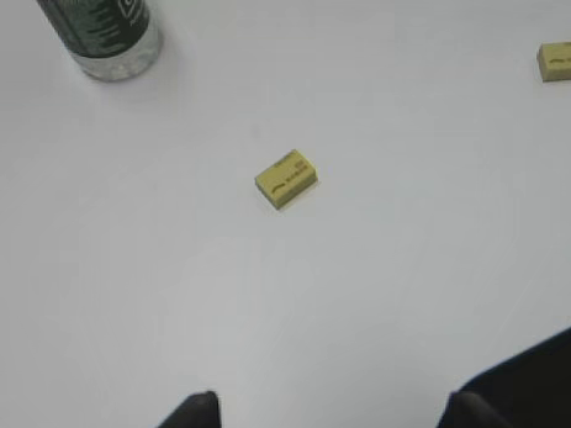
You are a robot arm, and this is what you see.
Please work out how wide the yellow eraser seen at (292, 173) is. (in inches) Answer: Side to side, the width of the yellow eraser seen at (292, 173) is about 1.3 in.
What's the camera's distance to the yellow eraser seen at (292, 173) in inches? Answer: The yellow eraser seen at (292, 173) sits 14.1 in from the camera.
